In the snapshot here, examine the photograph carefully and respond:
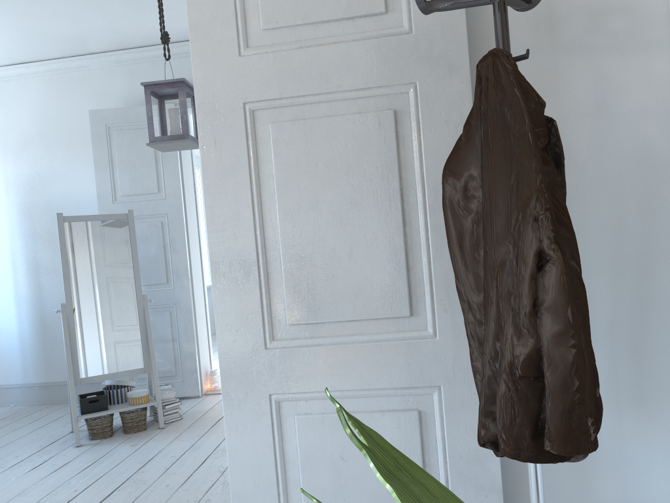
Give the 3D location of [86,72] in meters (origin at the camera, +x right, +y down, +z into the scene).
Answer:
(-2.03, -1.55, 4.75)

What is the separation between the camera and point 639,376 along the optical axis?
140 cm

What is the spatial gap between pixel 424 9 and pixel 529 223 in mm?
525

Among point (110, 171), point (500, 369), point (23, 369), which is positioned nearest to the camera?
point (500, 369)

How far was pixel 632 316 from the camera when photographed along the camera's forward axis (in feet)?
4.58

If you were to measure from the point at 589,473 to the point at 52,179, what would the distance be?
4678 mm

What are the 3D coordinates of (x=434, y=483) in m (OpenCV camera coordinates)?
(0.06, 0.14, 0.37)

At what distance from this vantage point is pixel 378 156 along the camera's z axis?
4.52ft

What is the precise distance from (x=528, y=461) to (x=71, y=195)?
4666mm

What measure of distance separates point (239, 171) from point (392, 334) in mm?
543

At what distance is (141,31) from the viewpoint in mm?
4265

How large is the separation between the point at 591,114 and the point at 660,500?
946 mm

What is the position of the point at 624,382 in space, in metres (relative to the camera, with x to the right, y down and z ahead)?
(0.70, 0.29, 1.41)

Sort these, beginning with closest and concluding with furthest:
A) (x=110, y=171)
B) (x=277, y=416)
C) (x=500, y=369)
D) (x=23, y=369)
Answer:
1. (x=500, y=369)
2. (x=277, y=416)
3. (x=110, y=171)
4. (x=23, y=369)

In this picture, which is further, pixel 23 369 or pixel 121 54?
pixel 23 369

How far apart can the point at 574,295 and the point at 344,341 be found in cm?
58

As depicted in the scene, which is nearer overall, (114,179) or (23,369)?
(114,179)

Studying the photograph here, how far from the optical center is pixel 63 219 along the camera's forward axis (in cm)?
386

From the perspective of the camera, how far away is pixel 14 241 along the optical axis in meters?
4.90

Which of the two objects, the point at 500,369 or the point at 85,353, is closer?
the point at 500,369

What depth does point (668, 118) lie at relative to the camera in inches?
53.9

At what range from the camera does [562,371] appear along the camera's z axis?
36.3 inches

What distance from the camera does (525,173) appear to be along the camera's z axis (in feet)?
3.11
